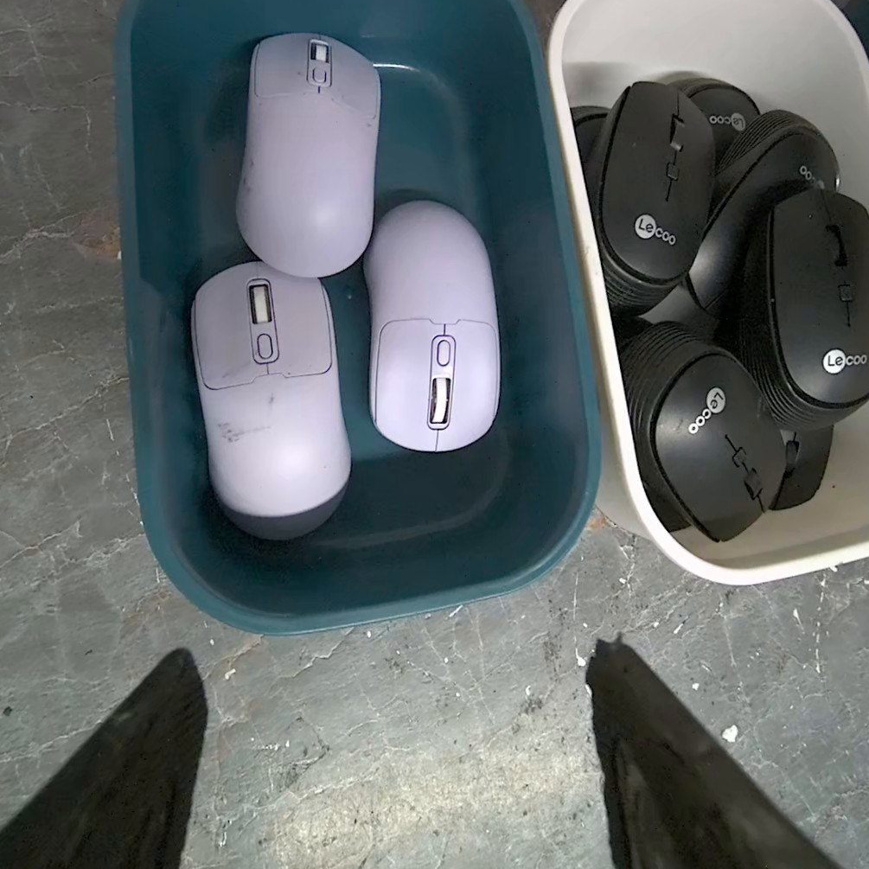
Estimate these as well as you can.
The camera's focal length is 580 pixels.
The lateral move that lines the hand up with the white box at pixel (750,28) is 17.5 cm right.
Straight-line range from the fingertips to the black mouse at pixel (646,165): 22.6 cm.
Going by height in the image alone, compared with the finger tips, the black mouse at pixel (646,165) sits higher.
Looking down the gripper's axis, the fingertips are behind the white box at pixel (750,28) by 26.5 cm.
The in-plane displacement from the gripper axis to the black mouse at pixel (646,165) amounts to 10.5 cm right and 4.6 cm up.
